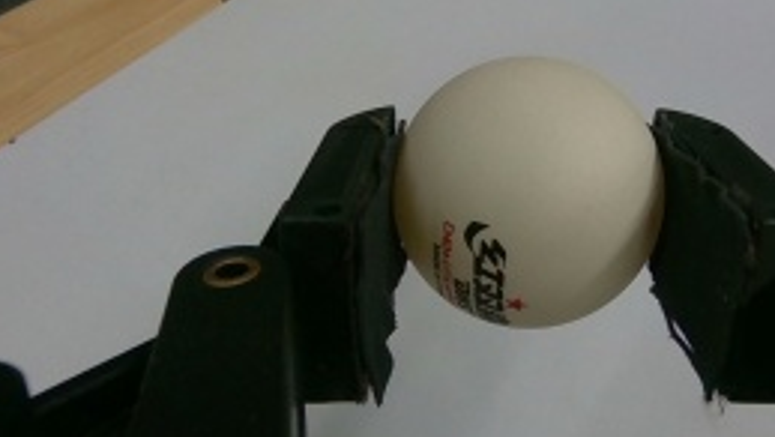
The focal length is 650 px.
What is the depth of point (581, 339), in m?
0.233
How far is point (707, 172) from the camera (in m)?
0.081
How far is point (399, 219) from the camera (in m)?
0.092
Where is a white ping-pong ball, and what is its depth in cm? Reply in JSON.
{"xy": [558, 205], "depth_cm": 7.8}
